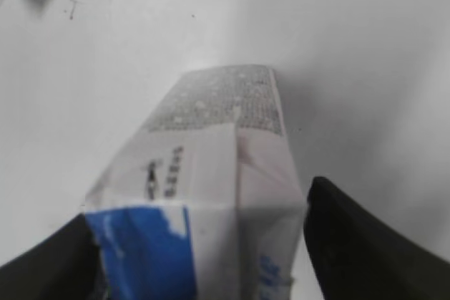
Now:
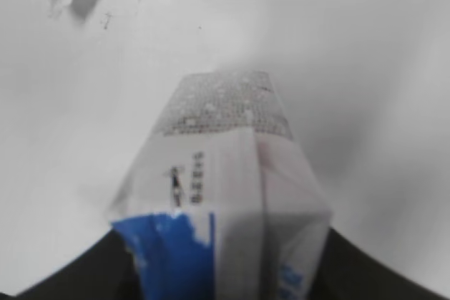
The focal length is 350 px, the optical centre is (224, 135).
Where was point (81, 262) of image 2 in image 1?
on the gripper
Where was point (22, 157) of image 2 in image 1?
out of view
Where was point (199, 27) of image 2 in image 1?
[193, 17]
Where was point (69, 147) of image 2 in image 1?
[31, 167]
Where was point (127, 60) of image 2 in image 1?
[100, 60]
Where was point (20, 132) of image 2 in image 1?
out of view
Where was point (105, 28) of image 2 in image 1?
[70, 17]
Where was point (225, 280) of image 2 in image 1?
moved
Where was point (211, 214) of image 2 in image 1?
moved
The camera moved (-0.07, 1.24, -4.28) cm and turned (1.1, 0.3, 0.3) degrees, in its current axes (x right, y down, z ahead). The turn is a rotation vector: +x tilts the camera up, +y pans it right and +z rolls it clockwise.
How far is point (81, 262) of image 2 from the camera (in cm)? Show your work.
Match in image 1: it moves with the camera, so can't triangulate
Depth by eye ≈ 7.4 cm
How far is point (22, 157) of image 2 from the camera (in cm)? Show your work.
Match in image 1: out of view, so can't triangulate
Depth by eye ≈ 21.8 cm
